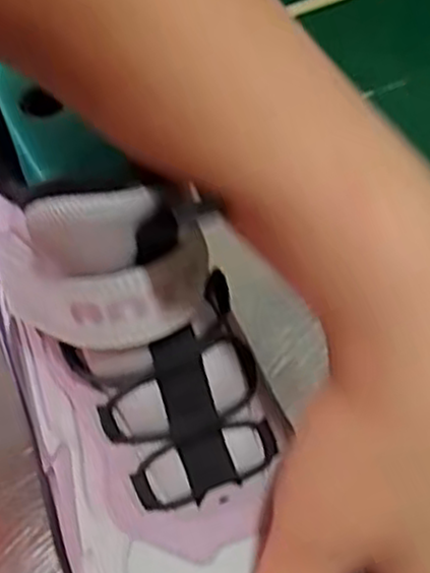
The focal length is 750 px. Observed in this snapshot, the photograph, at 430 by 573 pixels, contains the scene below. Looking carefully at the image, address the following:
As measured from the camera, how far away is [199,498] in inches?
9.22

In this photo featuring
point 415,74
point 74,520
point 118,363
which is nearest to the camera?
point 118,363

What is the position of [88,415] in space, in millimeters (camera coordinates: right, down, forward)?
(-42, 43, 245)

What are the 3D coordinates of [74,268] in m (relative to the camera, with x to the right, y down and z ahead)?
(-0.040, -0.005, 0.213)

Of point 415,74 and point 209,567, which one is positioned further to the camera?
point 415,74

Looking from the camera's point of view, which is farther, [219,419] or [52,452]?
[52,452]

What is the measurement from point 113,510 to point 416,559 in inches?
3.76

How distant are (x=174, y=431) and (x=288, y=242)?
0.082m

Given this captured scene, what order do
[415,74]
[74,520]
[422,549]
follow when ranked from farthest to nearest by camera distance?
[415,74]
[74,520]
[422,549]

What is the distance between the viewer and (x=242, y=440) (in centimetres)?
24.0

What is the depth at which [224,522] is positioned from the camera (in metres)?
0.236

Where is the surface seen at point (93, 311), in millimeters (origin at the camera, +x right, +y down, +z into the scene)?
(-36, 7, 217)

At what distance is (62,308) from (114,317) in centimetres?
1.9

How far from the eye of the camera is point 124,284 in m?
0.212

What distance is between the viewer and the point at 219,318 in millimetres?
246

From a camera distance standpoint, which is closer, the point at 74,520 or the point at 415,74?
the point at 74,520

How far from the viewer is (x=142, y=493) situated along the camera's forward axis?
23.8cm

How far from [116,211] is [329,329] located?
6.3 cm

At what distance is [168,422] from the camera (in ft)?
0.763

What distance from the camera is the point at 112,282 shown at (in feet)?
0.696

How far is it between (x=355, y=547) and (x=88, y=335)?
9.4cm

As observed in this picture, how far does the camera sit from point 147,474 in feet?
0.779
